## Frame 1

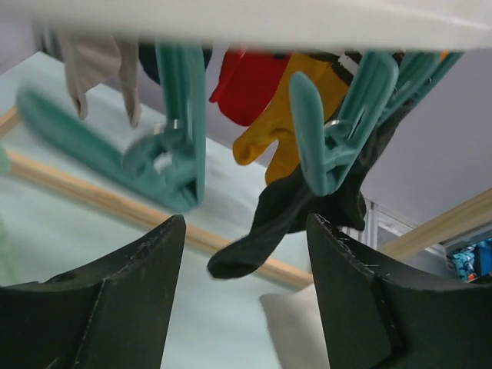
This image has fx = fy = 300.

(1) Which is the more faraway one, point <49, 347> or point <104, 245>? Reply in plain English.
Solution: Looks like point <104, 245>.
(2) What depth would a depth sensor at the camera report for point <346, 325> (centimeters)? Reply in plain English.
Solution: About 9.1 centimetres.
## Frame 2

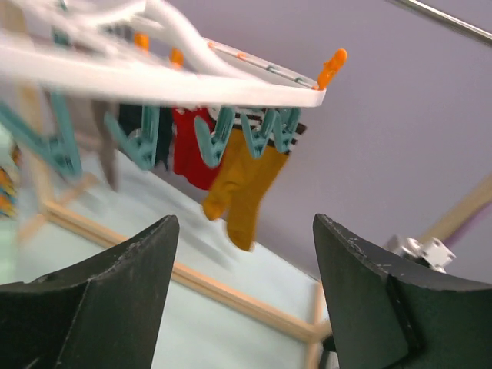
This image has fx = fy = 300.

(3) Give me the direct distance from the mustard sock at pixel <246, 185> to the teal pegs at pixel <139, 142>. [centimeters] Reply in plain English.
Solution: Roughly 26.0 centimetres in a straight line.
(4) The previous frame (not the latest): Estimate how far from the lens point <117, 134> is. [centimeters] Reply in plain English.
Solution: I'd estimate 56.1 centimetres.
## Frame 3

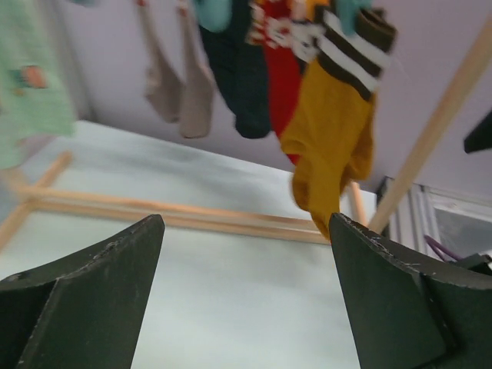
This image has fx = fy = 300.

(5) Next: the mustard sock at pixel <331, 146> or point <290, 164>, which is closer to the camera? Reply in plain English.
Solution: Looks like the mustard sock at pixel <331, 146>.
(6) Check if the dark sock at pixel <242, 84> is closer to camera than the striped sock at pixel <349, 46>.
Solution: No.
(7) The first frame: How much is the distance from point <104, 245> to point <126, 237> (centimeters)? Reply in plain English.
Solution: It comes to 3.4 centimetres.
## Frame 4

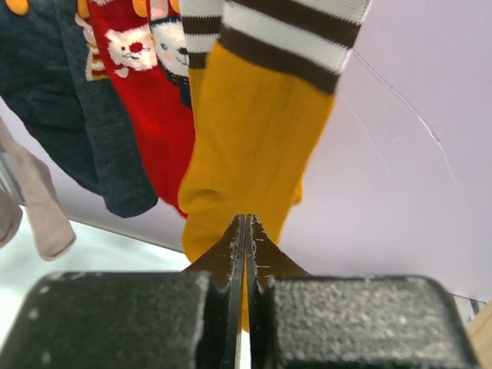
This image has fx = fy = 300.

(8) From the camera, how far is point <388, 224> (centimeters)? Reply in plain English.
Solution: About 37.3 centimetres from the camera.
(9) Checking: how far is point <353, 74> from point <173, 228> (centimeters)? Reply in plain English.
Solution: approx 33.4 centimetres
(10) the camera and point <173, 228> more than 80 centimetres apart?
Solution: No.
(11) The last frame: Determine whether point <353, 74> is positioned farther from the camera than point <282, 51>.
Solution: Yes.
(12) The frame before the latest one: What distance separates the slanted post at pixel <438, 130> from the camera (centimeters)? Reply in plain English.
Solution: It's about 33.7 centimetres away.
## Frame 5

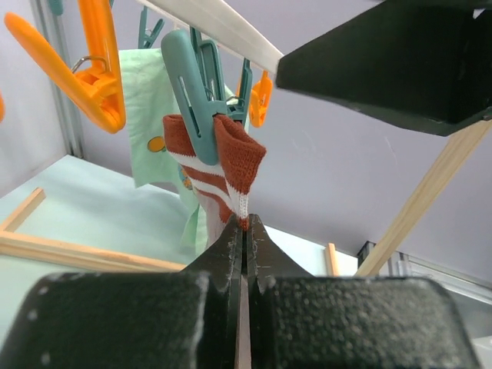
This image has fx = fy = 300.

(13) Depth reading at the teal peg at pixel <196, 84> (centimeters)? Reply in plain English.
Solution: About 12.6 centimetres from the camera.
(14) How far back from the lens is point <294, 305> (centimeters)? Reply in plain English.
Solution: Around 3.2 centimetres.
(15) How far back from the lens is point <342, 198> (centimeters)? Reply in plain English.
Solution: The camera is 61.2 centimetres from point <342, 198>.
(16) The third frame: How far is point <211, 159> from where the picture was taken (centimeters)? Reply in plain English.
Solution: Roughly 64.5 centimetres from the viewpoint.
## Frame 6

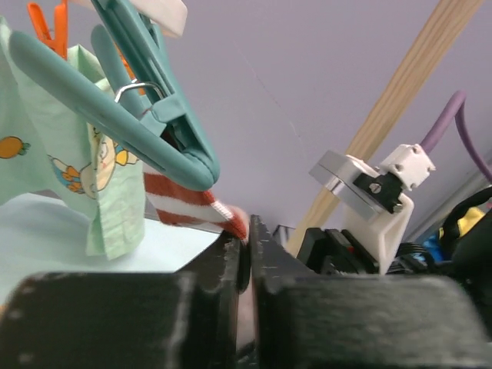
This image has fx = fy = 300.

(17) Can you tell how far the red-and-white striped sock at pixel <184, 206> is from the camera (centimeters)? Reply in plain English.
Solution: About 12.2 centimetres from the camera.
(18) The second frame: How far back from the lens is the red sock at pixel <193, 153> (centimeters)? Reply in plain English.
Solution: About 58.1 centimetres from the camera.
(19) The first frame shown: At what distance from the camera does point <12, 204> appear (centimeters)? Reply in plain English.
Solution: Looks like 43.5 centimetres.
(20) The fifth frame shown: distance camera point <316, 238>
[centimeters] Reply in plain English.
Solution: It's about 68.7 centimetres away.
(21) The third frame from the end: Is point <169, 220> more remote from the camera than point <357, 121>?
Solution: Yes.
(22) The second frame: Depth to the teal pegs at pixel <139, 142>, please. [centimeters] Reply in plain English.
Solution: Around 29.6 centimetres.
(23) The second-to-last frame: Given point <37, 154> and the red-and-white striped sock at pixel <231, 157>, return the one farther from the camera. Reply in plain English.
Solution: Point <37, 154> is farther.
